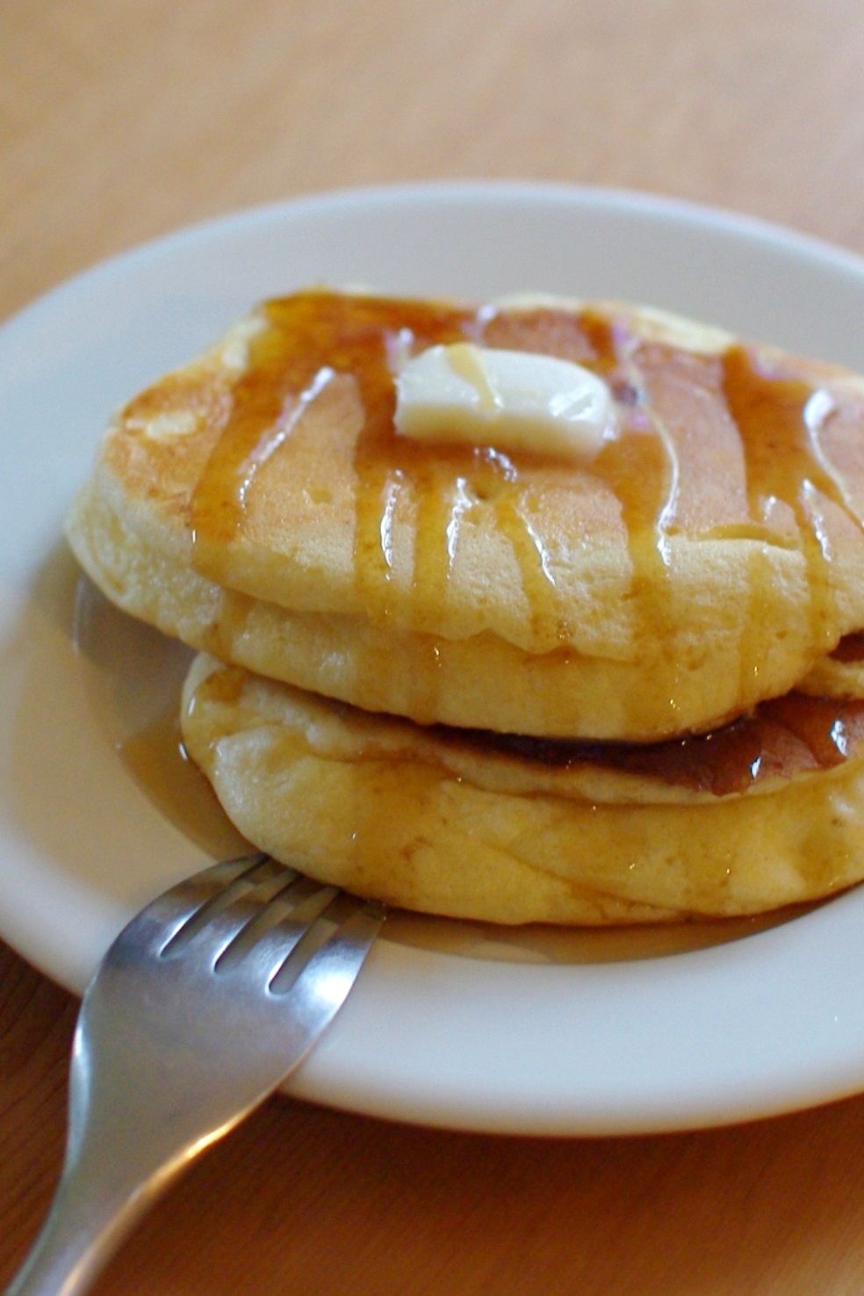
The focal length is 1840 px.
How long is the pat of butter in actual size?
=> About 0.027 metres.
